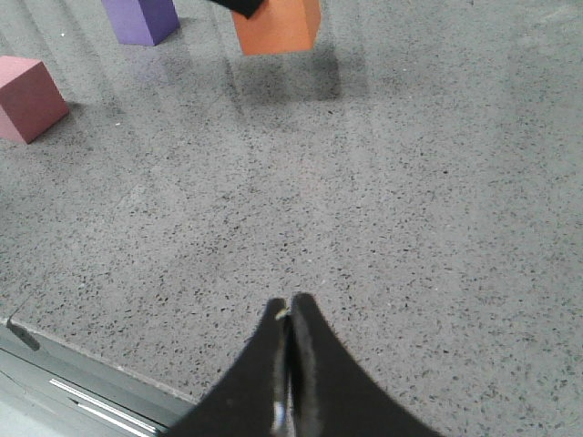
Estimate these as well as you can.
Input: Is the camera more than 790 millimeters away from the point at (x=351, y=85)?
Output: No
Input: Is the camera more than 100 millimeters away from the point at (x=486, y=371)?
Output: Yes
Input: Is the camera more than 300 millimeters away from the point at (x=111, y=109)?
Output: Yes
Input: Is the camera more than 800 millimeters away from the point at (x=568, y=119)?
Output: No
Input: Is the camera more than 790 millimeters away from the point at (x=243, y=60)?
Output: No
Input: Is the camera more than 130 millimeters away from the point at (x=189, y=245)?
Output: Yes
